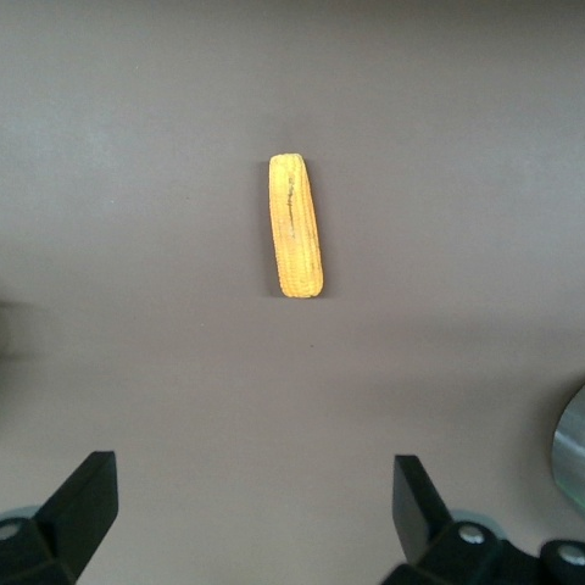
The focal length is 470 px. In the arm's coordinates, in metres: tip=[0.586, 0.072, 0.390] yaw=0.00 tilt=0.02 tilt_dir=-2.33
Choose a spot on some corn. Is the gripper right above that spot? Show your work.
Corn: pixel (294, 226)
Going straight down, the gripper lands at: (282, 301)
Offset right in the picture ~ 0.015 m
Offset up in the picture ~ 0.087 m
Picture right, in the arm's axes = (cos(yaw), sin(yaw)) = (cos(0.00), sin(0.00)) = (1.000, 0.000)
Picture up, in the arm's axes = (-sin(yaw), cos(yaw)) = (0.000, 1.000)
Move = offset right * picture right + offset up * picture up = 0.015 * (1.000, 0.000) + 0.087 * (0.000, 1.000) = (0.015, 0.087) m
Goal = tip + move = (0.586, 0.072) + (0.015, 0.087) = (0.601, 0.159) m
Distance to move = sqrt(0.015**2 + 0.087**2) = 0.088 m
Lined up (within 0.02 m)? 0.088 >= 0.02, so no
